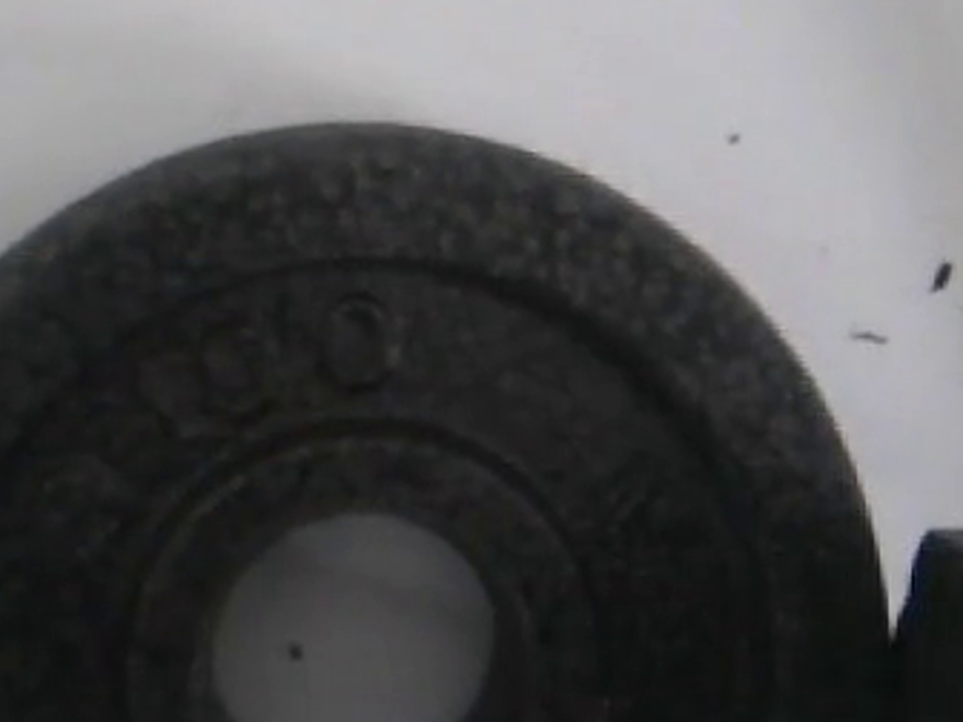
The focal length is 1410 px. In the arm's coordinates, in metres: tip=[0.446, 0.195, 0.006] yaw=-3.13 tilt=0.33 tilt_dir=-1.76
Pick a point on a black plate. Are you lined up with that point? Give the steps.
Black plate: pixel (336, 339)
Spot straight below the gripper: (315, 636)
Offset right in the picture ≈ -0.001 m
Offset up in the picture ≈ 0.027 m
Picture right, in the arm's axes = (cos(yaw), sin(yaw)) = (cos(-3.13), sin(-3.13)) = (-1.000, -0.012)
Picture up, in the arm's axes = (-sin(yaw), cos(yaw)) = (0.012, -1.000)
Move = offset right × picture right + offset up × picture up = -0.001 × (-1.000, -0.012) + 0.027 × (0.012, -1.000) = (0.001, -0.027) m
Target = tip + move = (0.446, 0.195) + (0.001, -0.027) = (0.447, 0.168) m
Distance to move = √(0.001² + (-0.027)²) = 0.027 m
Lined up (within 0.02 m)? 0.027 ≥ 0.02, so no
